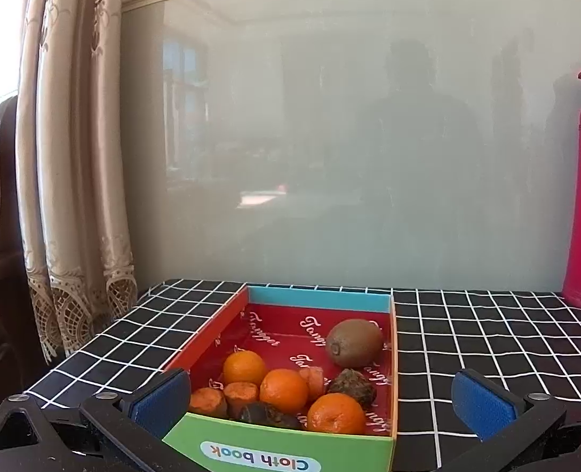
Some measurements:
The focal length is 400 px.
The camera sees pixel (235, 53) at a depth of 62.0 cm.
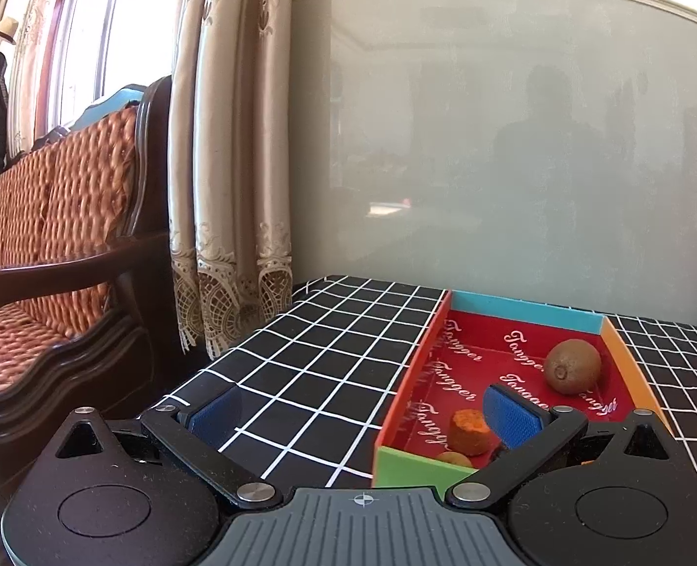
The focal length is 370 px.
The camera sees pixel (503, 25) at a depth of 42.5 cm.
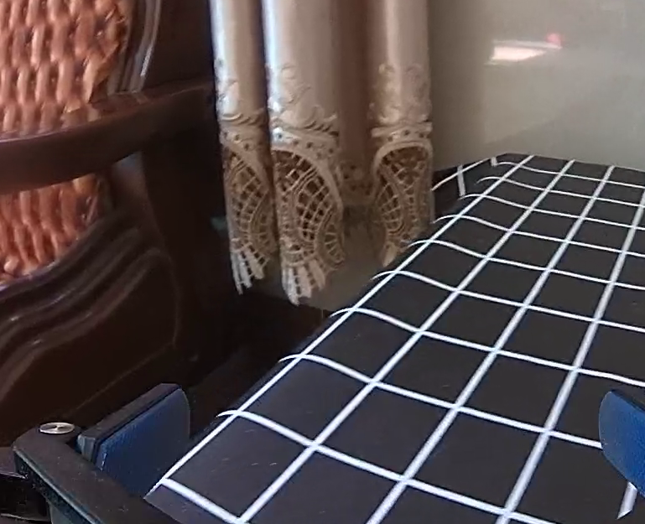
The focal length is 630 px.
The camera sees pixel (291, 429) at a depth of 23.7 cm.
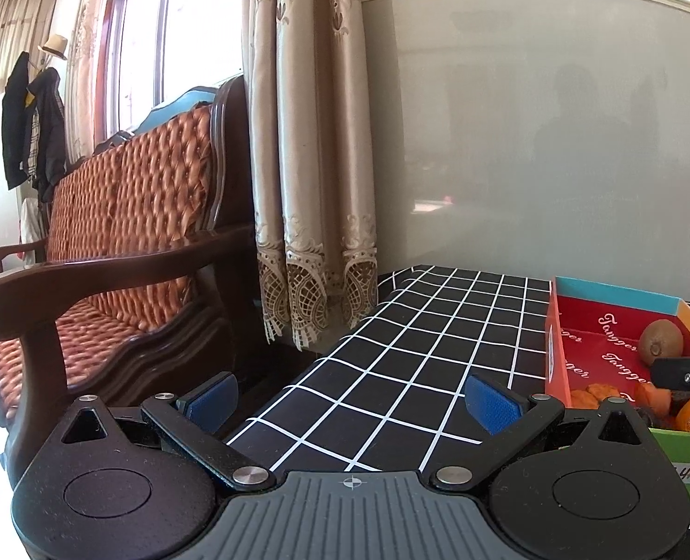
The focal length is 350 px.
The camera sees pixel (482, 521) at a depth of 4.4 cm.
